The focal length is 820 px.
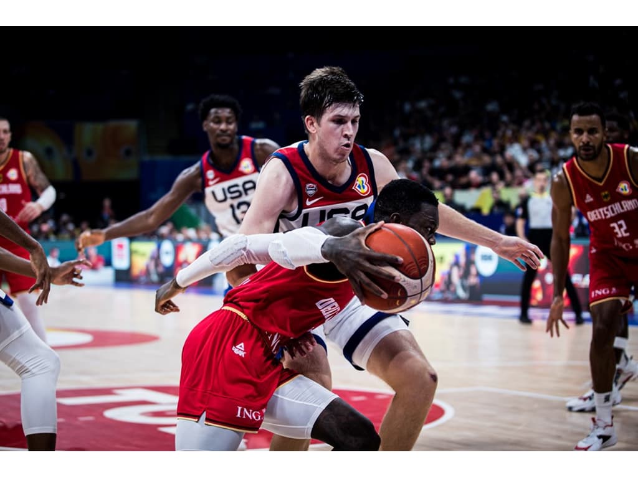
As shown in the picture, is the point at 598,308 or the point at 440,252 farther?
the point at 440,252

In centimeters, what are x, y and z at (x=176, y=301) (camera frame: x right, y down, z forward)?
(-258, 113, 1477)

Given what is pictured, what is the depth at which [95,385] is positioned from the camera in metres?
6.76

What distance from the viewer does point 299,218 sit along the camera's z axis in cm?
357

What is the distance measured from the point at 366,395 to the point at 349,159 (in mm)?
3077

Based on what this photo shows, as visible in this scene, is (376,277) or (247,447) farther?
(247,447)

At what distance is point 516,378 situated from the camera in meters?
7.05

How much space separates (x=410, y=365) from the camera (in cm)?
353

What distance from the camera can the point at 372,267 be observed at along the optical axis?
8.34 feet

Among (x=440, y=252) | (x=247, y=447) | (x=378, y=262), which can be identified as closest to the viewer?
(x=378, y=262)

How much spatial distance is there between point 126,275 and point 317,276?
647 inches

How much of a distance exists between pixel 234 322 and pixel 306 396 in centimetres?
40

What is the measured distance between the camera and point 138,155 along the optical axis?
25.8 metres

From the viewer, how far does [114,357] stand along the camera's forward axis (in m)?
8.34

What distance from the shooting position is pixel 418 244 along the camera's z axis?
2668mm

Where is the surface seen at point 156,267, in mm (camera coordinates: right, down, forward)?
(-3515, 614, 17719)

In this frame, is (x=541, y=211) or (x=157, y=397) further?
(x=541, y=211)

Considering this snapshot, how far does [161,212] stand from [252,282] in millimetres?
2561

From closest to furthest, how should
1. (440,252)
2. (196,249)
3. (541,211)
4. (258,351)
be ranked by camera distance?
(258,351), (541,211), (440,252), (196,249)

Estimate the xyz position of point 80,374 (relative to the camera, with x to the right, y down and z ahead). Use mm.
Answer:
(-2136, 1212, 7316)

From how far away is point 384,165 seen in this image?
12.3 ft

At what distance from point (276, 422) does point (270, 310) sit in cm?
43

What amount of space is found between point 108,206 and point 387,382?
20.3 m
